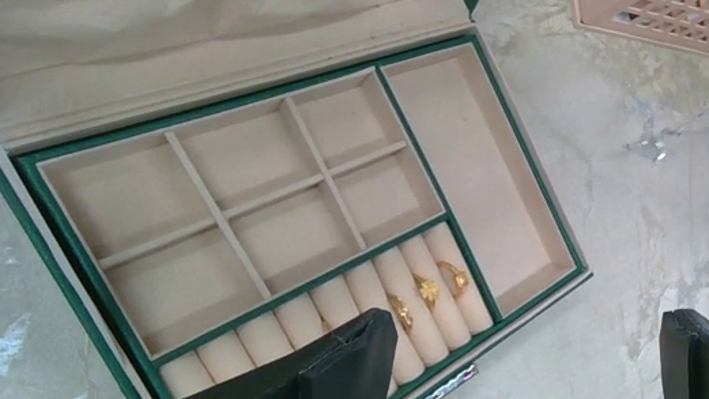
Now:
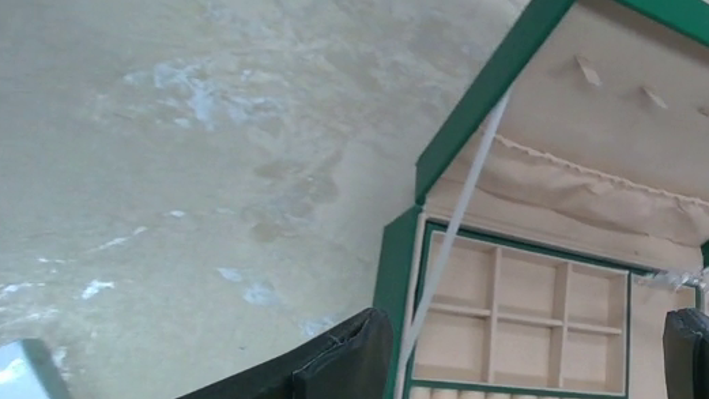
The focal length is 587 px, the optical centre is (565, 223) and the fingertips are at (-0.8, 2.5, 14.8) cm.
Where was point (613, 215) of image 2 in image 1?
[302, 6]
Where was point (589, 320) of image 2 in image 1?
[359, 150]
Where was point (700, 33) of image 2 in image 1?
out of view
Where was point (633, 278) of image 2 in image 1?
[385, 71]
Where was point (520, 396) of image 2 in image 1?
[320, 287]
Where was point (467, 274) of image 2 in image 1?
[151, 186]
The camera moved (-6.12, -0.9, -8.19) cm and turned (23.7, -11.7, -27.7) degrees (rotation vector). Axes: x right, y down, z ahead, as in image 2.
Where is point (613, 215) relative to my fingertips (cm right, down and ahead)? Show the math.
Match in image 1: (302, 6)
Lens distortion: small
With the camera's turn undone = (302, 6) rotated by (-23.7, 11.7, 27.7) degrees = (506, 198)
Shift in x = 506 − 613 = -107 px
Pixels from centre = 506 − 565 = -59 px
Depth = (focal length × move right − pixels from centre × move ahead) ÷ shift = (587 × (-6.12) − (-59) × (-8.19)) ÷ (-107) = (-3592.44 − 483.21) ÷ (-107) = -4075.65 ÷ (-107) = 38.1 cm
Right of the camera = (x − centre x) × depth ÷ focal length = (613 − 565) × 38.1 ÷ 587 = 3.1 cm
Down from the camera = (y − centre y) × depth ÷ focal length = (215 − 223) × 38.1 ÷ 587 = -0.5 cm
From the fingertips = (right, down, depth) − fingertips = (3.1, -0.5, 38.1) − (-0.8, 2.5, 14.8) = (3.9, -3.0, 23.3) cm
Between the fingers? no
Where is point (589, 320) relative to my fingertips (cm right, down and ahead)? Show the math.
Match in image 1: (359, 150)
Lens distortion: small
With the camera's turn undone = (359, 150) rotated by (-23.7, 11.7, 27.7) degrees = (480, 329)
Shift in x = 480 − 589 = -109 px
Pixels from centre = 480 − 565 = -85 px
Depth = (focal length × move right − pixels from centre × move ahead) ÷ shift = (587 × (-6.12) − (-85) × (-8.19)) ÷ (-109) = (-3592.44 − 696.15) ÷ (-109) = -4288.59 ÷ (-109) = 39.3 cm
Right of the camera = (x − centre x) × depth ÷ focal length = (589 − 565) × 39.3 ÷ 587 = 1.6 cm
Down from the camera = (y − centre y) × depth ÷ focal length = (320 − 223) × 39.3 ÷ 587 = 6.5 cm
From the fingertips = (right, down, depth) − fingertips = (1.6, 6.5, 39.3) − (-0.8, 2.5, 14.8) = (2.4, 4.0, 24.5) cm
Between the fingers? no
